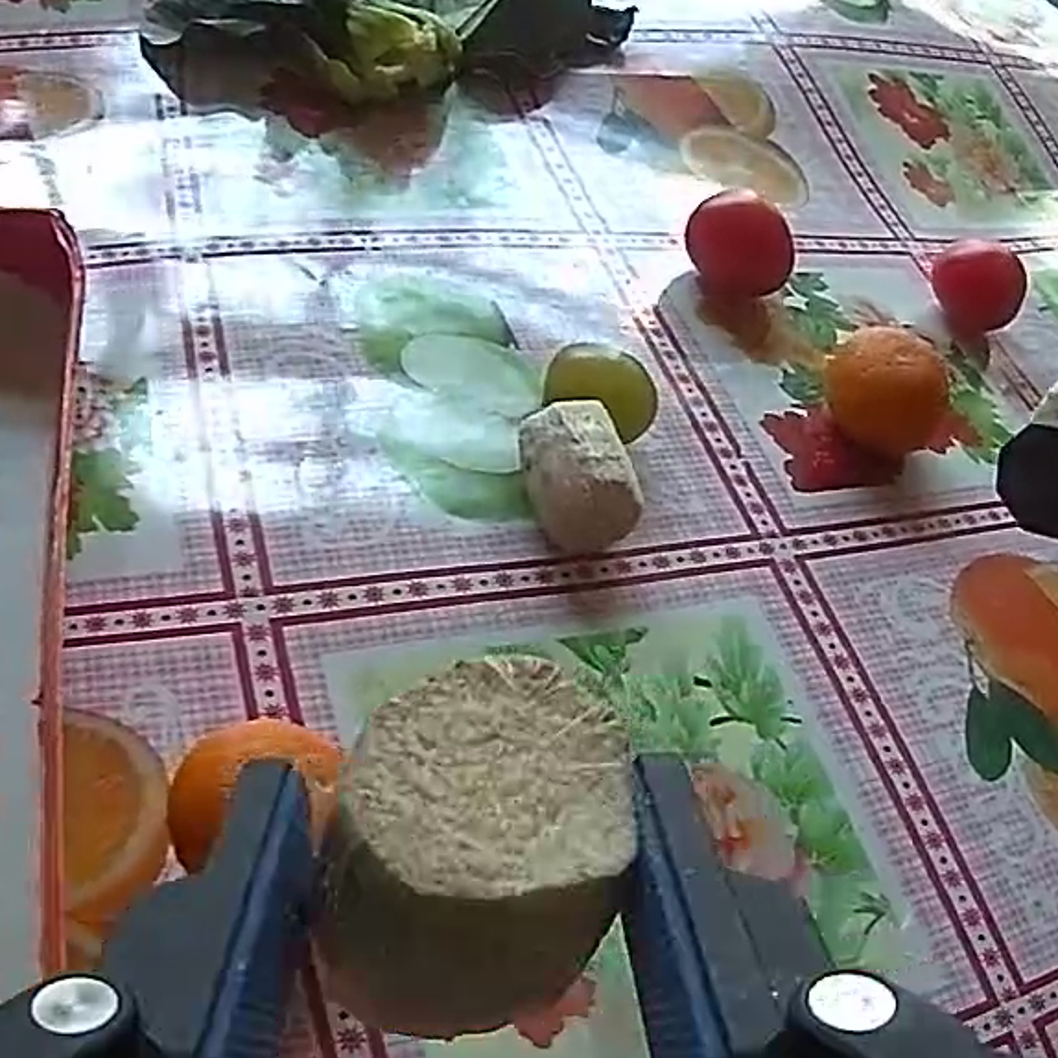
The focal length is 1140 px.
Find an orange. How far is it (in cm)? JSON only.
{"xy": [887, 399], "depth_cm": 27.8}
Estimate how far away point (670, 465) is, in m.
0.28
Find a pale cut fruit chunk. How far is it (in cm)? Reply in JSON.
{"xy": [489, 806], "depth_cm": 10.7}
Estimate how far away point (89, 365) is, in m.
0.27
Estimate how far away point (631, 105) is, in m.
0.40
